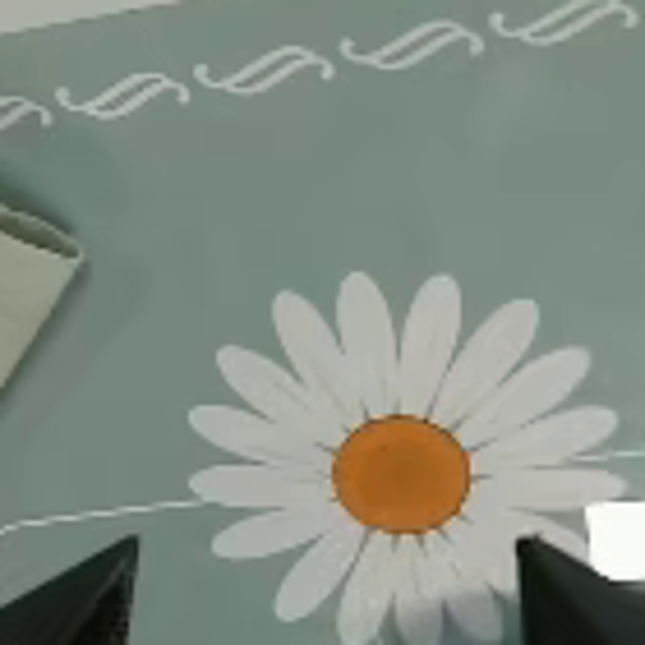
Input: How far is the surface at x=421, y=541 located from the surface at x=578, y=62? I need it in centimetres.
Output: 14.1
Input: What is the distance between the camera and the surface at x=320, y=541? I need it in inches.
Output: 12.2
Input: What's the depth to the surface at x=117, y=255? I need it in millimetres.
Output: 280
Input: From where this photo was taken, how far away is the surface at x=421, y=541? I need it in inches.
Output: 12.1
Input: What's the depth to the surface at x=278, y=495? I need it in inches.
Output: 12.0
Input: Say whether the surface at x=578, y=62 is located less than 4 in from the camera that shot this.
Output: nope
